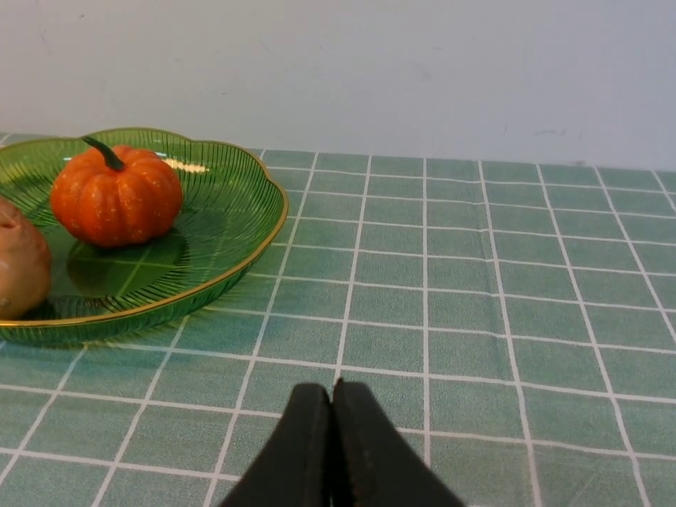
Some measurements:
Input: How far is the spot at (117, 67) away from the spot at (58, 389)? (Unit: millimeters)
Output: 318
Input: How far is the spot at (342, 137) away from the spot at (397, 441)? (Unit: millimeters)
Output: 484
Input: Can you measure the spot at (34, 63) to the spot at (501, 141)? (Unit: millimeters)
Output: 405
